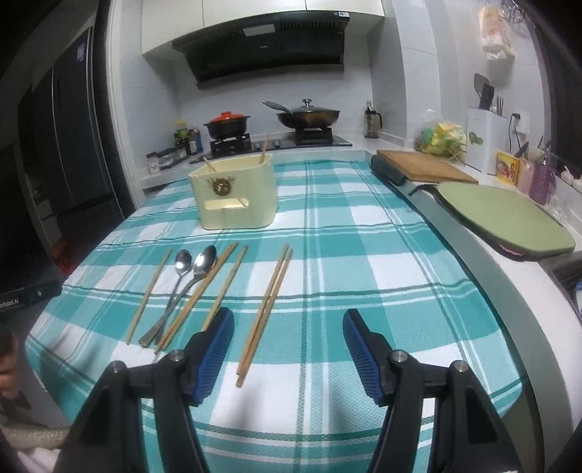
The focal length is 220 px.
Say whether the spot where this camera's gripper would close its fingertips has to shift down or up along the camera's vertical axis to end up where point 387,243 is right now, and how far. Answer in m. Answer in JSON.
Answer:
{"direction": "up", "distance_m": 0.050}

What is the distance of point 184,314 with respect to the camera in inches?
10.33

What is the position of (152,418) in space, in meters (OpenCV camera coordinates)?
(-0.132, 0.164, 0.143)

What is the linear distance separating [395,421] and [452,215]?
357 millimetres

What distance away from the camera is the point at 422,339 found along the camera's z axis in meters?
0.196

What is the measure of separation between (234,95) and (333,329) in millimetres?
1426

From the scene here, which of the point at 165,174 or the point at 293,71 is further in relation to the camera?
the point at 293,71

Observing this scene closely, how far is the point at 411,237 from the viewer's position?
13.97 inches

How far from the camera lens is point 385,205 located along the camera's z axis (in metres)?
0.469

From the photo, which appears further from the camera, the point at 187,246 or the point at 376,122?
the point at 376,122

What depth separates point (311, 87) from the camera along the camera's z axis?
1075 mm

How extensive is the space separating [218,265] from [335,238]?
0.201 metres

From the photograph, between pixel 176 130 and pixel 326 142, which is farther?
pixel 176 130

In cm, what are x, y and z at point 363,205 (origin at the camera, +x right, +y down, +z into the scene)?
(17.2, -10.4, 47.3)

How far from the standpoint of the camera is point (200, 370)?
70 mm

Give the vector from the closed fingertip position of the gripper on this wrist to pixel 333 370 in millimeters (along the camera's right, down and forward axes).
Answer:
(43, 77, 60)

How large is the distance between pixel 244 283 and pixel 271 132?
1239mm

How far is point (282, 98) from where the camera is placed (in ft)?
3.696

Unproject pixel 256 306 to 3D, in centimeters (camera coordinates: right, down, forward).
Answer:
(-3.8, 6.9, 27.1)

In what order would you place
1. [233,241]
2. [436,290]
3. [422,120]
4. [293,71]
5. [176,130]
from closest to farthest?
[436,290] → [233,241] → [422,120] → [293,71] → [176,130]

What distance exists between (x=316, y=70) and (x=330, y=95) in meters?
0.182

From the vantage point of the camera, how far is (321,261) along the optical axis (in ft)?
1.093

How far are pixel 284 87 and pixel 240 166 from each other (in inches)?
39.12

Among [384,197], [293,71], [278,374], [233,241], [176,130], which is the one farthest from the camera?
[176,130]

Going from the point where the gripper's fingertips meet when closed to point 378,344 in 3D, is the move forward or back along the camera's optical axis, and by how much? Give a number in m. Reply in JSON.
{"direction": "back", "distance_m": 0.045}

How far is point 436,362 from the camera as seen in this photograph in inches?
6.64

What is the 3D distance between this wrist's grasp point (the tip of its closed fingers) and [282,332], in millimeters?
119
